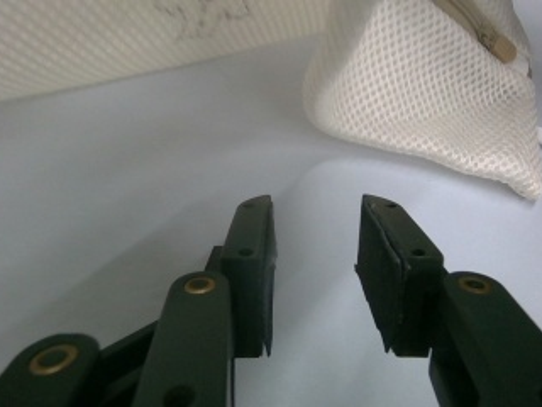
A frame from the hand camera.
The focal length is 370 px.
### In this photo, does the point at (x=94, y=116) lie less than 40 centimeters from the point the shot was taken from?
Yes

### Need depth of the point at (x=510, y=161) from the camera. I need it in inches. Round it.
7 inches

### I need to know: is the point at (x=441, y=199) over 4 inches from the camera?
Yes

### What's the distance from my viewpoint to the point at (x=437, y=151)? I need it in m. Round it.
0.18 meters

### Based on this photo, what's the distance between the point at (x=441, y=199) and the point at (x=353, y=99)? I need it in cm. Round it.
7 centimeters

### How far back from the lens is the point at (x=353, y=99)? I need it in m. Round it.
0.16 meters

